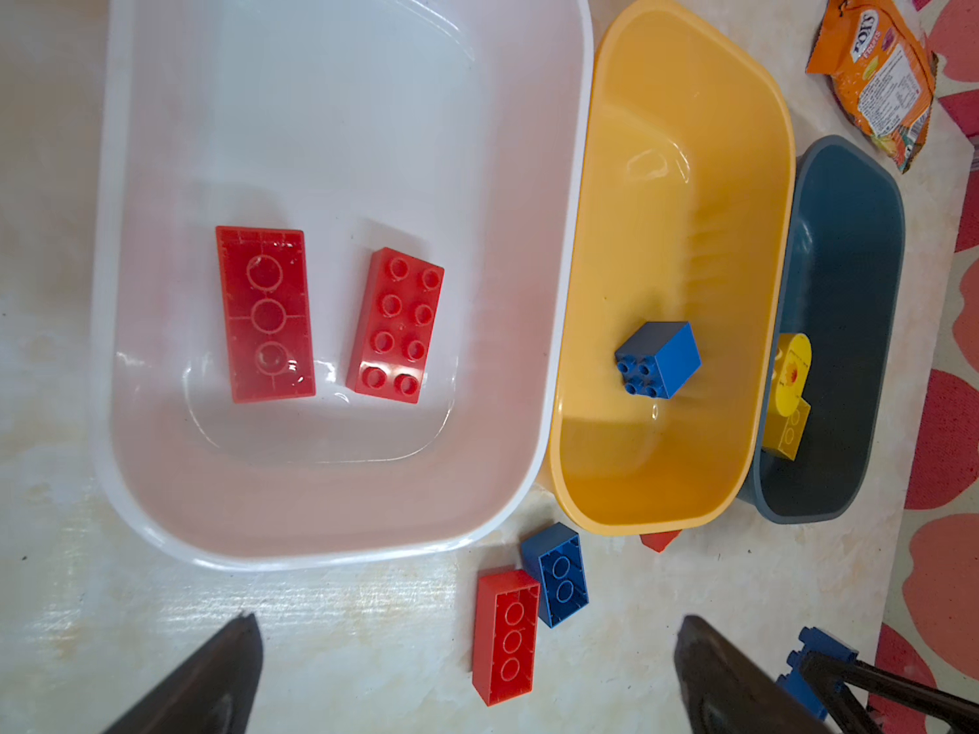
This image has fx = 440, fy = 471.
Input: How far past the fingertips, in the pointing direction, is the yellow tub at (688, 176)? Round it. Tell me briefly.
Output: About 27 cm.
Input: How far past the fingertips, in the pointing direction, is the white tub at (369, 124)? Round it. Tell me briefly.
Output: About 18 cm.
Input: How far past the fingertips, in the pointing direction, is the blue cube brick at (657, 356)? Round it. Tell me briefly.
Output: About 19 cm.
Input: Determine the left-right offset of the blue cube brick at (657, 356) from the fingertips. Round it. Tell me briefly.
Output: Probably 12 cm right.
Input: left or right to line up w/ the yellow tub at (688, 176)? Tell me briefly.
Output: Right, that's it.
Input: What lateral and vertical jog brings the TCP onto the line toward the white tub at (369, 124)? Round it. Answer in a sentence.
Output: Move 4 cm left and 10 cm up.
